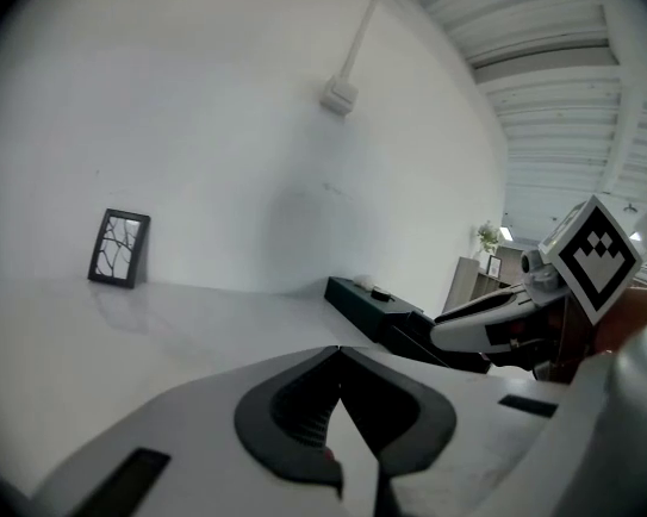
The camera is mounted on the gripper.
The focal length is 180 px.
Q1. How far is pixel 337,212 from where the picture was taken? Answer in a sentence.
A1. The distance from the camera to pixel 337,212 is 503 mm.

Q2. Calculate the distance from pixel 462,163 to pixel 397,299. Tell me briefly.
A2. Straight-line distance, pixel 462,163 to pixel 397,299: 921 mm.

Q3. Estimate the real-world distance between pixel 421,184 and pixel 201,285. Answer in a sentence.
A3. The distance from pixel 421,184 to pixel 201,285 is 809 mm.

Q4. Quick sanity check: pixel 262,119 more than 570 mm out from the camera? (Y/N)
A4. N

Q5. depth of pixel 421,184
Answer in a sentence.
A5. As far as I can tell, pixel 421,184 is 635 mm from the camera.

